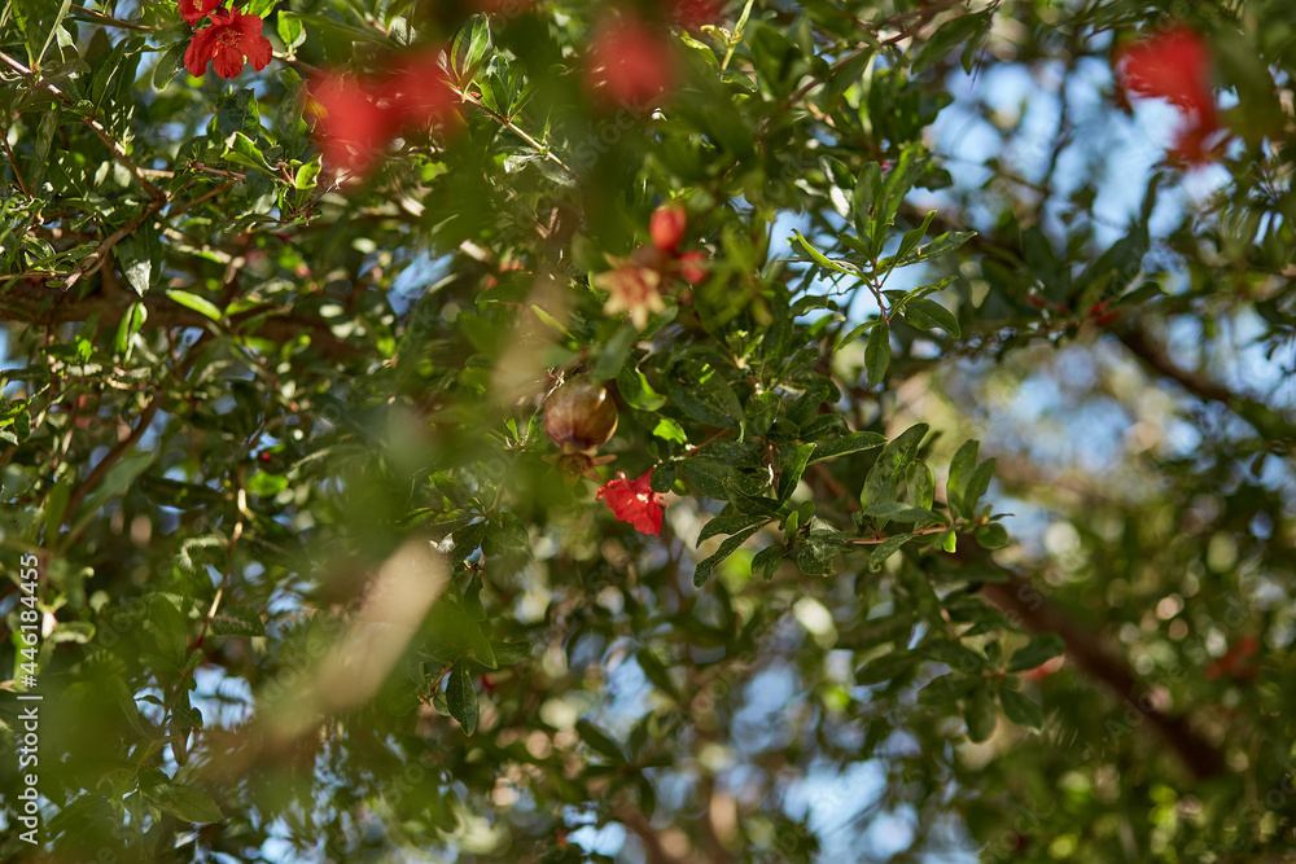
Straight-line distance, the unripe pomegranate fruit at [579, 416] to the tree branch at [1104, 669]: 630 millimeters.
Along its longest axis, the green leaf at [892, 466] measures 53 millimeters.
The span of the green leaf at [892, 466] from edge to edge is 17 millimeters.
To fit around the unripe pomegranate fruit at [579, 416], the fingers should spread 39 millimeters.
